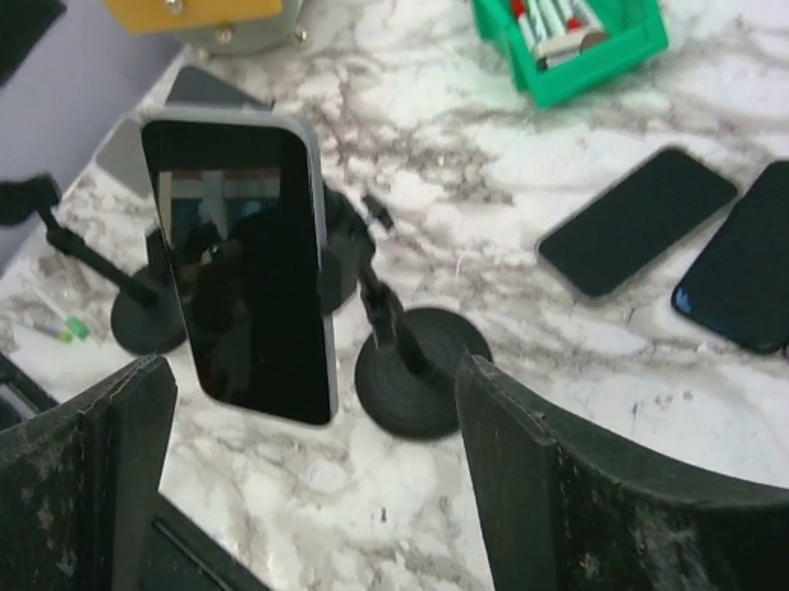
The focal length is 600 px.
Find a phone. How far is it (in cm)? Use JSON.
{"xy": [672, 193], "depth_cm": 46.6}
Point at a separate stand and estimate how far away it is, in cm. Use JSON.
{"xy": [145, 315], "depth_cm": 61.0}
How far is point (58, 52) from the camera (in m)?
0.765
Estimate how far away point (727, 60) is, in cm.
51.3
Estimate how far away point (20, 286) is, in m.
0.729
